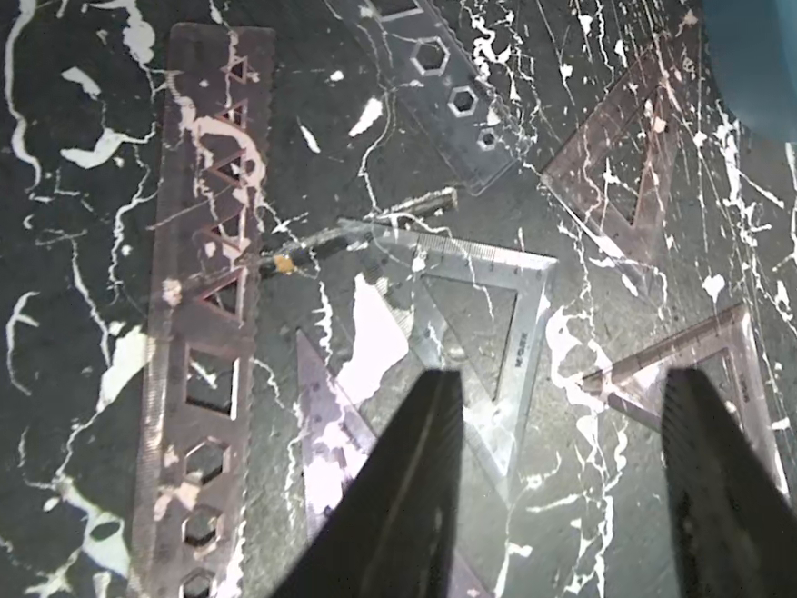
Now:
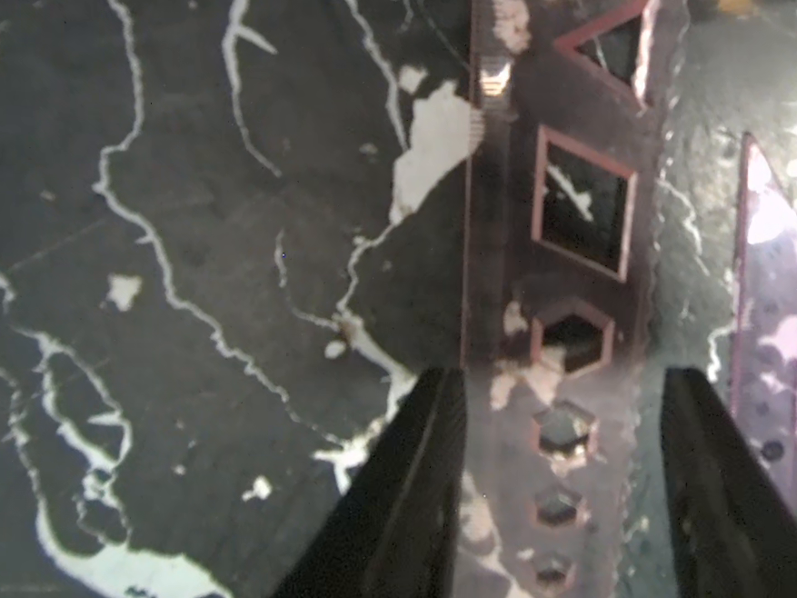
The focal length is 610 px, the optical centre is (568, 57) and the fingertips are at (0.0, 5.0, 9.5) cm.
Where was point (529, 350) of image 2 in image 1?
[179, 474]
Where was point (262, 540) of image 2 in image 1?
out of view
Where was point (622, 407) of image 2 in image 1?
[237, 501]
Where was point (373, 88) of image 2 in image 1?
[94, 336]
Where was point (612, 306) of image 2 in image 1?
[228, 436]
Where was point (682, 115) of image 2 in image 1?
[263, 324]
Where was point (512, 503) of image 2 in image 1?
[167, 590]
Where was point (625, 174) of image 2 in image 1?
[233, 359]
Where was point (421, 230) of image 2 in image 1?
[115, 412]
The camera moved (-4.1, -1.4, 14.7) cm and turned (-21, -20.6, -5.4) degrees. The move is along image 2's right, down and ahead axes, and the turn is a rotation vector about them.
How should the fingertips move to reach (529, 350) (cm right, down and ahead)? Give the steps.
Match in image 1: (179, 474)
Lens distortion: small, but non-square pixels can throw off triangulation
Estimated depth ≈ 10.3 cm
Right of the camera ≈ -0.7 cm
Down from the camera ≈ 4.6 cm
From the fingertips = (right, down, depth) - fingertips = (-0.7, 4.6, 10.3) - (0.0, 5.0, 9.5) = (-0.7, -0.4, 0.8) cm
Between the fingers? maybe
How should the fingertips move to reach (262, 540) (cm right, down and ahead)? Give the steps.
Match in image 1: out of view, so can't triangulate
Estimated depth ≈ 11.1 cm
Right of the camera ≈ -5.6 cm
Down from the camera ≈ 8.3 cm
From the fingertips = (right, down, depth) - fingertips = (-5.6, 8.3, 11.1) - (0.0, 5.0, 9.5) = (-5.6, 3.3, 1.6) cm
Between the fingers? no
